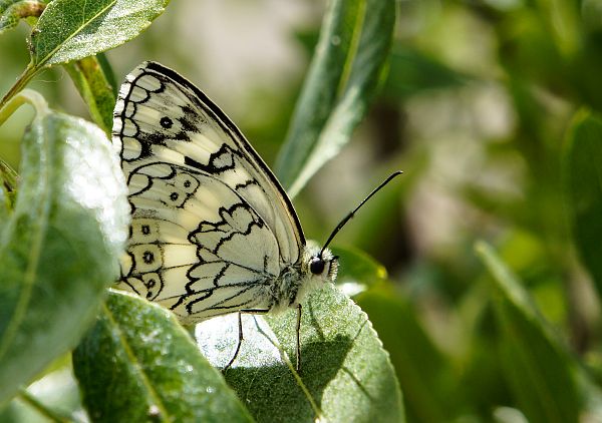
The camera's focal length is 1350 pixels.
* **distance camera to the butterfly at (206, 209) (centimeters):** 14
